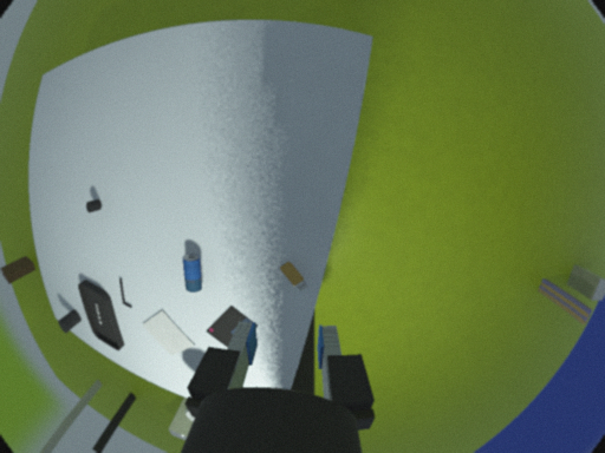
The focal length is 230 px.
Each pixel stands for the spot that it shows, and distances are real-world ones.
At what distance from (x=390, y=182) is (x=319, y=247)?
71.0 cm

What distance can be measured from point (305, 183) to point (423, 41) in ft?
3.482

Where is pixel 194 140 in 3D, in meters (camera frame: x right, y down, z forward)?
(-0.142, -0.112, 0.262)

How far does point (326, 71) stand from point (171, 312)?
1.433 feet

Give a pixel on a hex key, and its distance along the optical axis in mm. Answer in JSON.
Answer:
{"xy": [122, 293], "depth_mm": 327}

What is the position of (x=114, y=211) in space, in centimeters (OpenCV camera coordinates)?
(-31.8, -2.5, 29.2)

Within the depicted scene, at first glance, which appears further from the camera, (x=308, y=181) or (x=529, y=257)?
(x=529, y=257)

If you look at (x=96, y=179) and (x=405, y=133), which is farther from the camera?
(x=405, y=133)

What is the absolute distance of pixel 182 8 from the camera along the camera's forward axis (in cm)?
67.8

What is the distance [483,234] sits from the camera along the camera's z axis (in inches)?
35.78

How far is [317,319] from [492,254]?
1011mm

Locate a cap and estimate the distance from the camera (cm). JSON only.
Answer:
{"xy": [93, 205], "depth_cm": 27.1}

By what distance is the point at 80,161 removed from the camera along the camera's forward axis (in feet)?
0.892

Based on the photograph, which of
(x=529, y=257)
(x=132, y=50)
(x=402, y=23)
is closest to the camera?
(x=132, y=50)

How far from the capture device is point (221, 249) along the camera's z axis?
11.71 inches

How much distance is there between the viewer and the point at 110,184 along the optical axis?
11.07 inches

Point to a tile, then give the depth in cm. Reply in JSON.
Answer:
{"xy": [168, 333], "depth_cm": 34.3}

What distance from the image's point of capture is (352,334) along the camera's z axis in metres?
1.072

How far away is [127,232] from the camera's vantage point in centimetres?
30.0

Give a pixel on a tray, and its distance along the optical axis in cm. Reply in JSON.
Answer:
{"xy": [93, 319], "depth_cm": 36.3}

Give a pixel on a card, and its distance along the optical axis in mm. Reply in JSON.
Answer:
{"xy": [227, 325], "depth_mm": 329}

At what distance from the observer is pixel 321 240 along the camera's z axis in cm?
28.8

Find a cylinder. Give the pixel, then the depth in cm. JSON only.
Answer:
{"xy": [70, 321], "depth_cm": 33.4}
